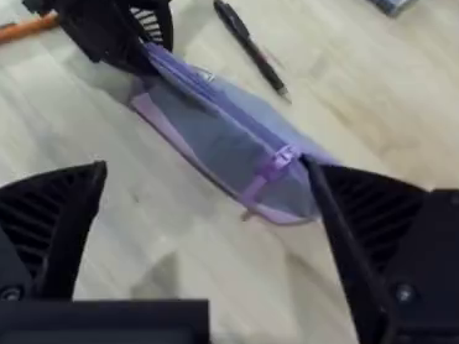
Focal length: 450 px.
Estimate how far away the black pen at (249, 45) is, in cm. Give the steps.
Physical span ≈ 13.5 cm
Edge pixels: (217, 0), (288, 97)
Apparent span = sqrt((288 - 217)^2 + (97 - 0)^2) = 120 px
Distance from the camera = focal length * physical span / apparent span = 450 * 13.5 / 120 = 50.6 cm
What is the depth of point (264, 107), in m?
0.384
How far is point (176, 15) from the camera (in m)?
0.510
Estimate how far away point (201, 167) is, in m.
0.442
